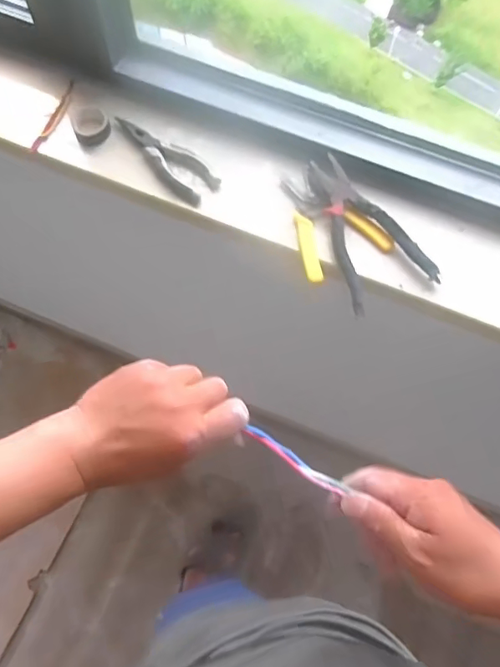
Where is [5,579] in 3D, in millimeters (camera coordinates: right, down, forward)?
(-591, 595, 1269)

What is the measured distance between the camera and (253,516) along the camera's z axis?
4.361 feet

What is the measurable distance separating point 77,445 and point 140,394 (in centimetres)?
5.6

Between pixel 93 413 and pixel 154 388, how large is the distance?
48 millimetres

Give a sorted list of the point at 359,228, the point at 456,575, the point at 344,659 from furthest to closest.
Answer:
1. the point at 359,228
2. the point at 344,659
3. the point at 456,575

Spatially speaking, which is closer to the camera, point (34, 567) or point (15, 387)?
point (34, 567)

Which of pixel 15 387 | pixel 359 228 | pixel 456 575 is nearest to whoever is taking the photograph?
pixel 456 575

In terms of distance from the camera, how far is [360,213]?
616mm

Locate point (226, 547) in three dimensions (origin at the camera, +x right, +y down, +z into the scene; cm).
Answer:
(-6.0, 53.9, 132.0)

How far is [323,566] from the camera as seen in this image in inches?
49.20

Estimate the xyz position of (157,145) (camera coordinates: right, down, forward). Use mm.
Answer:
(-113, -230, 640)

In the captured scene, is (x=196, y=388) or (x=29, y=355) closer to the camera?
(x=196, y=388)

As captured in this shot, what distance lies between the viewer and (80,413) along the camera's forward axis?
0.381 m

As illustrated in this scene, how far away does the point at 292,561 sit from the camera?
1282 millimetres

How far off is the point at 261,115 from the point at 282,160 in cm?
5.9

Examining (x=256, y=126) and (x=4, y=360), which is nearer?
(x=256, y=126)

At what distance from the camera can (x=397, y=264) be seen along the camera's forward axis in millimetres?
617

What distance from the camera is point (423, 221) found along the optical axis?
2.114 feet

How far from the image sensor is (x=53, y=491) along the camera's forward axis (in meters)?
0.354

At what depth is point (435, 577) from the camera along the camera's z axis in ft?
1.099

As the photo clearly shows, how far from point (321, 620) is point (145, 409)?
0.903ft

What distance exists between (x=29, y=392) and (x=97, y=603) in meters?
0.597

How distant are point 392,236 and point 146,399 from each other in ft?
1.206
